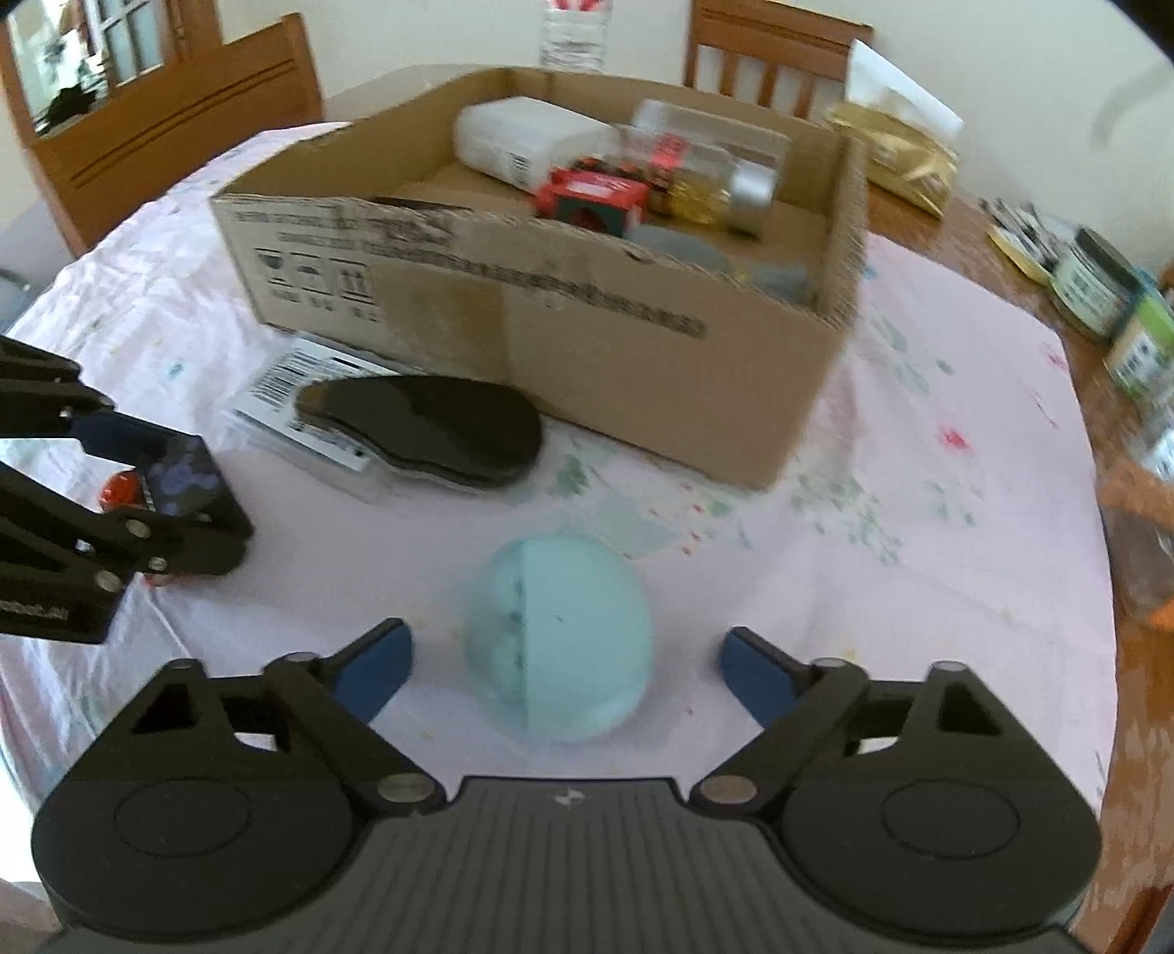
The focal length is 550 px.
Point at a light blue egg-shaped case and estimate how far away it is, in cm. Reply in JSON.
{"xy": [562, 646], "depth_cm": 13.3}
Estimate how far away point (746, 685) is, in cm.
12.2
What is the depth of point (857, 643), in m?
0.154
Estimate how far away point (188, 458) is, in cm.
15.5
